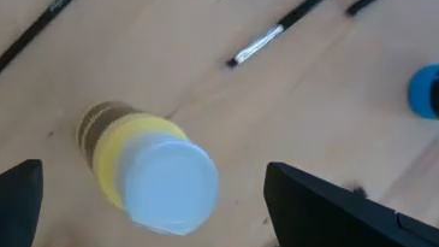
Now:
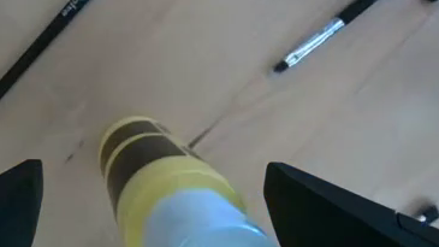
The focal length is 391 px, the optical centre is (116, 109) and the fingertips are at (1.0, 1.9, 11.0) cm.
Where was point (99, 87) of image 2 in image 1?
[78, 73]
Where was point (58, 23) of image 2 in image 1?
[46, 17]
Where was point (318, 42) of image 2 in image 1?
[262, 44]
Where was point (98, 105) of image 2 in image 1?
[77, 89]
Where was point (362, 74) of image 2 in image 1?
[299, 73]
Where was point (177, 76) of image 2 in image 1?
[145, 66]
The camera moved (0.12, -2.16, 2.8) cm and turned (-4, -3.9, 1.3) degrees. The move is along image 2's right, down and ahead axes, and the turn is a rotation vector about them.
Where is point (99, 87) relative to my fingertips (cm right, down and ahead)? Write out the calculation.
In image 1: (78, 73)
Lens distortion: small
Without the rotation = (78, 73) rotated by (4, 3.9, -1.3) degrees = (103, 46)
Shift in y = 46 - 87 = -41 px
Pixels from centre = 46 - 109 = -63 px
Depth = (focal length * move down - pixels from centre * move ahead) / shift = (391 * (-2.16) - (-63) * 2.8) / (-41) = (-844.56 - (-176.4)) / (-41) = -668.16 / (-41) = 16.3 cm
Right of the camera = (x - centre x) * depth / focal length = (99 - 116) * 16.3 / 391 = -0.7 cm
Down from the camera = (y - centre y) * depth / focal length = (87 - 109) * 16.3 / 391 = -0.9 cm
Offset = (right, down, depth) - fingertips = (-0.7, -0.9, 16.3) - (1.0, 1.9, 11.0) = (-1.7, -2.8, 5.3) cm
Would the fingertips close on that exact spot? no
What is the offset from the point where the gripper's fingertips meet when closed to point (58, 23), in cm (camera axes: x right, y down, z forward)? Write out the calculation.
In image 1: (46, 17)
Lens distortion: small
Without the rotation = (46, 17) rotated by (4, 3.9, -1.3) degrees = (70, -10)
Shift in y = -10 - 23 = -33 px
Pixels from centre = -10 - 109 = -119 px
Depth = (focal length * move down - pixels from centre * move ahead) / shift = (391 * (-2.16) - (-119) * 2.8) / (-33) = (-844.56 - (-333.2)) / (-33) = -511.36 / (-33) = 15.5 cm
Right of the camera = (x - centre x) * depth / focal length = (58 - 116) * 15.5 / 391 = -2.3 cm
Down from the camera = (y - centre y) * depth / focal length = (23 - 109) * 15.5 / 391 = -3.4 cm
Offset = (right, down, depth) - fingertips = (-2.3, -3.4, 15.5) - (1.0, 1.9, 11.0) = (-3.3, -5.3, 4.5) cm
Would the fingertips close on that exact spot? no
